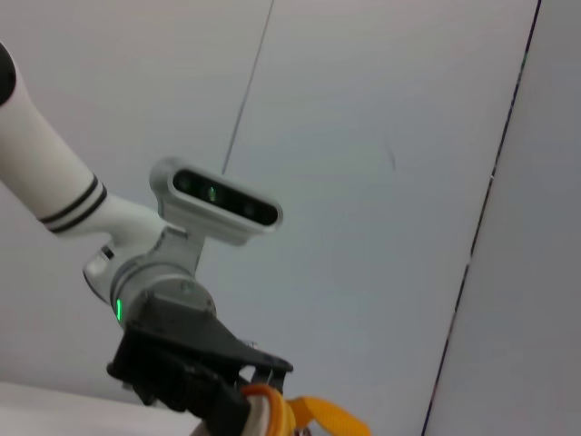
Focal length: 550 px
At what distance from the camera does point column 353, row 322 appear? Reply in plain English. About 34.7 in from the camera.
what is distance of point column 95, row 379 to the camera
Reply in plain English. Depth: 30.7 in.
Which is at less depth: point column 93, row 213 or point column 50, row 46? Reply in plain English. The nearer one is point column 93, row 213.
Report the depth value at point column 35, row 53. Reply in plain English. It's 28.9 in away.
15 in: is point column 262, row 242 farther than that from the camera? yes
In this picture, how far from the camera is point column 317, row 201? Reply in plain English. It's roughly 33.5 in from the lens.
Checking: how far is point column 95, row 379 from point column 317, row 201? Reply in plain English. Somewhere around 16.1 in.
